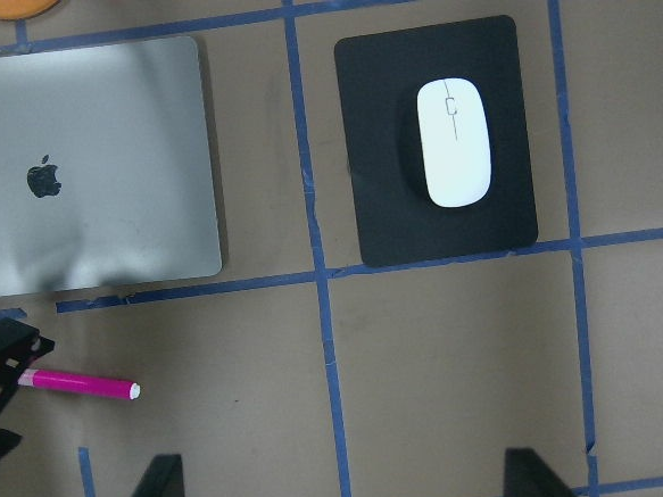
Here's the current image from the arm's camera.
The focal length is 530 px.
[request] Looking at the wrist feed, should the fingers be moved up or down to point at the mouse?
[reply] up
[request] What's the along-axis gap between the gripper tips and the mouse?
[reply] around 31.9 centimeters
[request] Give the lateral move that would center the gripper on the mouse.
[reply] right: 11.8 centimeters
